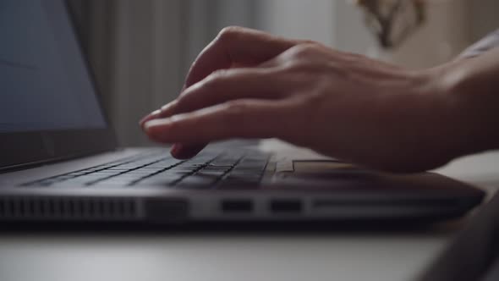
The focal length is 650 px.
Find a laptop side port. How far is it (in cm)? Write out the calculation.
Location: (237, 206)
Edges: (221, 206), (253, 206)
Apparent span = 253 - 221 = 32 px
True span ≈ 1.3 cm
Distance from the camera = focal length · true span / apparent span = 650 · 1.3 / 32 = 26.4 cm
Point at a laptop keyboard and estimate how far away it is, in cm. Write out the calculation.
Location: (170, 172)
Edges: (23, 185), (265, 167)
Apparent span = √((265 - 23)² + (185 - 167)²) = 243 px
True span ≈ 12.1 cm
Distance from the camera = focal length · true span / apparent span = 650 · 12.1 / 243 = 32.4 cm
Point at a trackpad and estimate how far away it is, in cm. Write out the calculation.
Location: (323, 173)
Edges: (276, 174), (375, 173)
Apparent span = √((375 - 276)² + (174 - 173)²) = 99 px
True span ≈ 4.5 cm
Distance from the camera = focal length · true span / apparent span = 650 · 4.5 / 99 = 29.5 cm
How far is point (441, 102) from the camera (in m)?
0.276
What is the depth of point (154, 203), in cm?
25.7
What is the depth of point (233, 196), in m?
0.254
